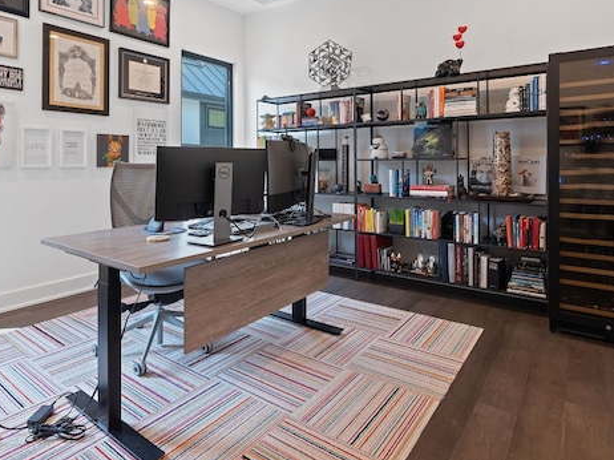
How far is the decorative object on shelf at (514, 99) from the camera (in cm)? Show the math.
Endpoints: (513, 87), (512, 112)
Actual size: about 20.2 cm
Size in the image = sqrt((513 - 512)^2 + (112 - 87)^2) = 25 px
Focal length: about 410 px
Distance from the camera = focal length * actual size / size in the image = 410 * 20.2 / 25 = 331.3 cm
